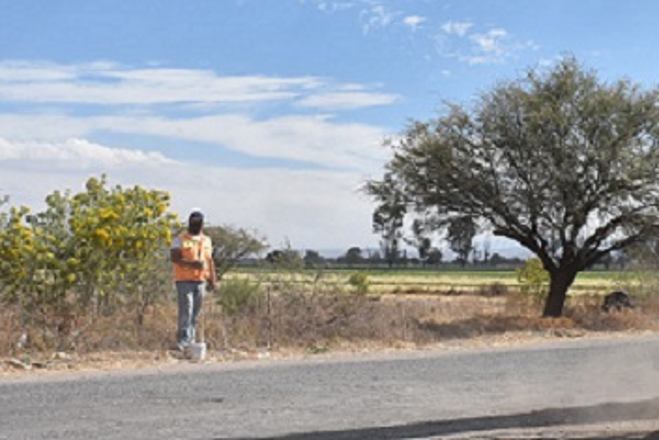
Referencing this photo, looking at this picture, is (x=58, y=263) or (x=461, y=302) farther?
(x=461, y=302)

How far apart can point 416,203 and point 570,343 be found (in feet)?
24.0

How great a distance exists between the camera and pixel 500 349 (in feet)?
67.0

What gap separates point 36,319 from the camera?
17395 millimetres

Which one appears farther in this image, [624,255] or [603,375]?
[624,255]

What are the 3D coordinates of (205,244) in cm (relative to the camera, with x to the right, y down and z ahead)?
(-156, 30, 1700)

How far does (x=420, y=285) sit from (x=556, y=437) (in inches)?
1865

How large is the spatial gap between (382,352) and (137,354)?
3960 mm

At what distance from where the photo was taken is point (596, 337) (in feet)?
79.6

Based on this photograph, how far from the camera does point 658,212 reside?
2737 centimetres

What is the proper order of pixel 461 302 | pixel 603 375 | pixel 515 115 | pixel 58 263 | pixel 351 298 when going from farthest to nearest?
1. pixel 461 302
2. pixel 515 115
3. pixel 351 298
4. pixel 58 263
5. pixel 603 375

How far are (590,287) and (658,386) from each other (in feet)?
99.6

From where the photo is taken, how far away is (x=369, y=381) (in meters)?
13.6

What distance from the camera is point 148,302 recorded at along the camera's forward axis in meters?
19.5

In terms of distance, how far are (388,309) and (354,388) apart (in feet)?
39.4

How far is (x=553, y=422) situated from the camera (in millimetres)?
10096

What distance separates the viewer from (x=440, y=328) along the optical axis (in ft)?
79.5

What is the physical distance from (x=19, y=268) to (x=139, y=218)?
1976 millimetres

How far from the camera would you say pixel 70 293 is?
737 inches

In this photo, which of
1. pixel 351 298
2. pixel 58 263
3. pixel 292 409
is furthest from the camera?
pixel 351 298

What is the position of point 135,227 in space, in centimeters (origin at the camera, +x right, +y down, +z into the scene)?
(-275, 9, 1926)

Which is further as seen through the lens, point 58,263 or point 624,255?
point 624,255

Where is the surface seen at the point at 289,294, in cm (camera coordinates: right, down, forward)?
(-63, 121, 2163)
